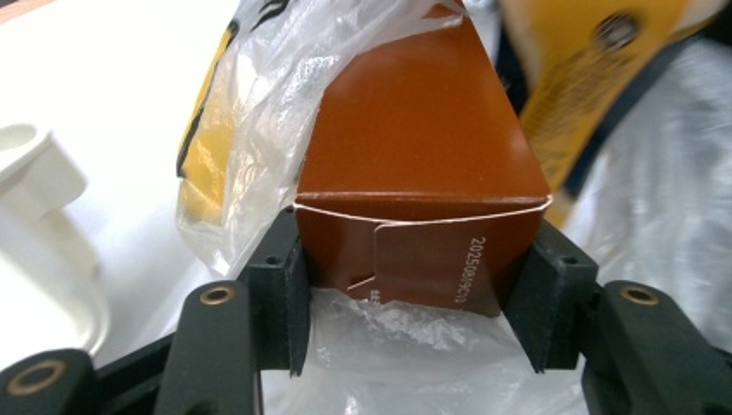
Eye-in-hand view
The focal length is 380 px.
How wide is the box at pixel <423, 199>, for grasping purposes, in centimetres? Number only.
4.8
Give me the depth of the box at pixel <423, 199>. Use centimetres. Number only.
7.2
